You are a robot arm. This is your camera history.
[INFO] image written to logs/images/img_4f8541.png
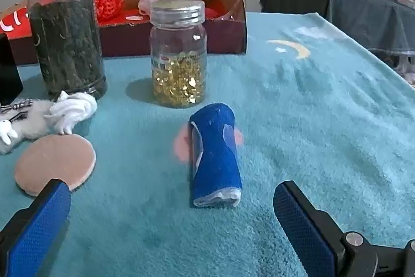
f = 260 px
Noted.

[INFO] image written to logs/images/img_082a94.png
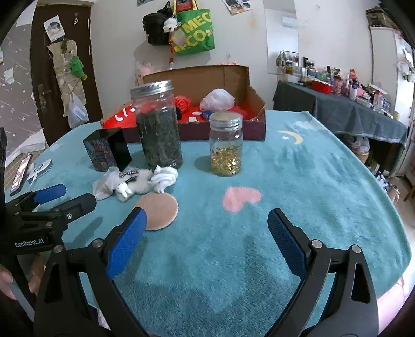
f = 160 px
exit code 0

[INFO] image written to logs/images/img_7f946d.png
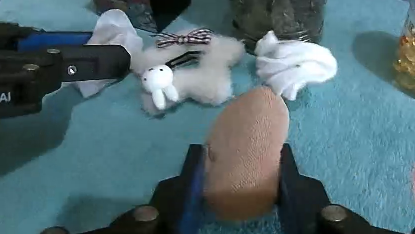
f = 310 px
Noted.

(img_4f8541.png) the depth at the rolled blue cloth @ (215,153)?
13.7 centimeters.
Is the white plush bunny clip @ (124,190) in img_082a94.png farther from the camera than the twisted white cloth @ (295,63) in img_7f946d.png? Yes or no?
Yes.
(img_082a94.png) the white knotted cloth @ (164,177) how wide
2.5 centimeters.
